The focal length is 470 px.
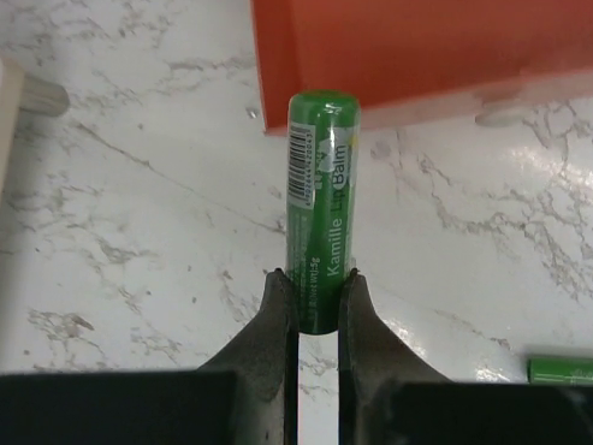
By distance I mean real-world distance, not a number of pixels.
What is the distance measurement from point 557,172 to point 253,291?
0.700 ft

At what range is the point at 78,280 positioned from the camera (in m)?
0.377

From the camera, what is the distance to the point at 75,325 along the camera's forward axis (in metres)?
0.380

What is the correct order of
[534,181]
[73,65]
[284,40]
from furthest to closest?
[73,65]
[534,181]
[284,40]

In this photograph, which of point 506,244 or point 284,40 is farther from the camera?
point 506,244

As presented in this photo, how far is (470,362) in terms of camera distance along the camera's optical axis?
0.970ft

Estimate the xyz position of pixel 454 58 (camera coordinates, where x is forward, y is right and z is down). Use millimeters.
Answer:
(220, 75, -78)

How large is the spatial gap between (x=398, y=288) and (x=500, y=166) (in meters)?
0.101

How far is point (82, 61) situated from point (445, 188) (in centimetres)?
28.3

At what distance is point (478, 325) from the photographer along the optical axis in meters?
0.293

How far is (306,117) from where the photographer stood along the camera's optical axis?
0.373 feet

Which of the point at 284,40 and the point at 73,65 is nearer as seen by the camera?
the point at 284,40

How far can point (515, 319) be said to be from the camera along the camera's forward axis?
0.940 ft

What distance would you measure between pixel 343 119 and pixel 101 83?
0.304 meters

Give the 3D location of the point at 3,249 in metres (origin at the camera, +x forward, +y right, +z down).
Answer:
(0.395, -0.237, 0.022)

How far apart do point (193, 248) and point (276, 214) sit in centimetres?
6.8

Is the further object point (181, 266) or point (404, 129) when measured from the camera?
point (181, 266)

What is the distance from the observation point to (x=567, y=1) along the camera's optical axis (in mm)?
203

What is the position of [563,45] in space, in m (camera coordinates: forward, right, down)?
(0.205, 0.121, -0.081)

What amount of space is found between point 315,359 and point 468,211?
23.6cm

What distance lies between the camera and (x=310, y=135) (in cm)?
11.5

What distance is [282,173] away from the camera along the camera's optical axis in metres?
0.325

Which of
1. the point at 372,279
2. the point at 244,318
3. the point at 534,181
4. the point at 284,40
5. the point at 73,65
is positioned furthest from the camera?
the point at 73,65
